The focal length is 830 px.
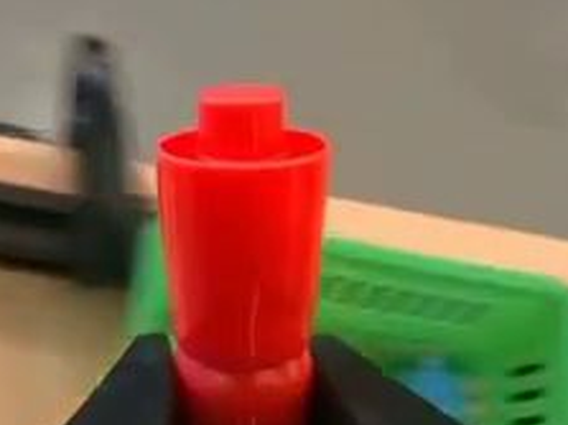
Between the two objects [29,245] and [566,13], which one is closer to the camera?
[29,245]

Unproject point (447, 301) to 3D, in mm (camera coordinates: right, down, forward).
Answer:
(43, 24, 232)

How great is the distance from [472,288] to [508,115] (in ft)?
3.716

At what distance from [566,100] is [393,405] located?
1.356m

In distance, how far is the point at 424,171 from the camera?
3.996 ft

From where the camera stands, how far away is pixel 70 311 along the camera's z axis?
24.4cm

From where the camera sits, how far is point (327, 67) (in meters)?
1.252

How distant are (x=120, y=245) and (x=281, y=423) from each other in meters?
0.147

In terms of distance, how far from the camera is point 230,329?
0.287 ft

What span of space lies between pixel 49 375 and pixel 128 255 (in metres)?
0.043

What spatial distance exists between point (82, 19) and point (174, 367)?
1135 millimetres

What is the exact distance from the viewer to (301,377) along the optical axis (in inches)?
3.64

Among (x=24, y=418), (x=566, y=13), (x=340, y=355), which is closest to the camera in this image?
(x=340, y=355)

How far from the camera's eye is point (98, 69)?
0.249m

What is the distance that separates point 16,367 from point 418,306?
11.6 centimetres

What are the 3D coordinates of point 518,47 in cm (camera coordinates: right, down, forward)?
(36.3, -26.1, 137.9)

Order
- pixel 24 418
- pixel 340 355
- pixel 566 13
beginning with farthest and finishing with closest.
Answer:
1. pixel 566 13
2. pixel 24 418
3. pixel 340 355

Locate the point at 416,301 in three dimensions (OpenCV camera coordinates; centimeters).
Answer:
(3.5, 2.4, 23.3)

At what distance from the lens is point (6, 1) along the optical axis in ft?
3.693

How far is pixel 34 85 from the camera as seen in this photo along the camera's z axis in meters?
1.084

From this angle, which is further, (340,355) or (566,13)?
(566,13)

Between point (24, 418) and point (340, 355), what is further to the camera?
point (24, 418)

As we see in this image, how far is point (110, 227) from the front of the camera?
0.229 m
